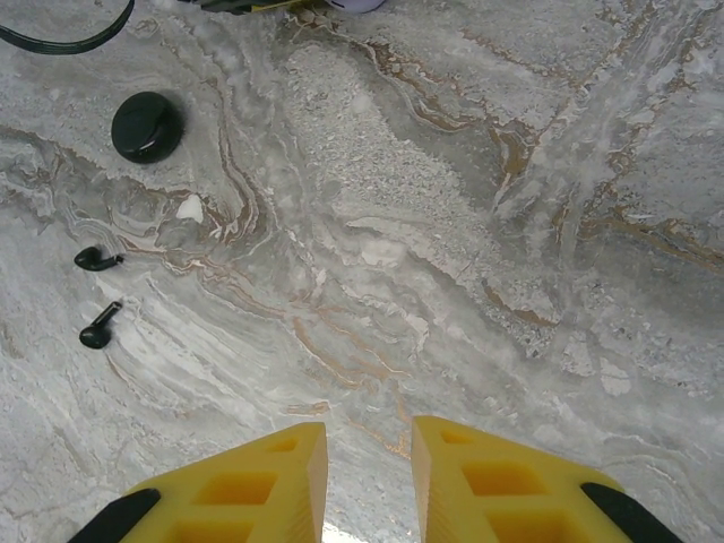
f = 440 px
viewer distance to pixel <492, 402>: 20.8 centimeters
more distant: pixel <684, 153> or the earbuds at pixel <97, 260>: the earbuds at pixel <97, 260>
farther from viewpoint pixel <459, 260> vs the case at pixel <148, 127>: the case at pixel <148, 127>
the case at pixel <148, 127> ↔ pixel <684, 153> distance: 30.3 centimeters
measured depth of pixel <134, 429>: 26.6 centimeters
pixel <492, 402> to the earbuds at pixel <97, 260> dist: 26.6 centimeters
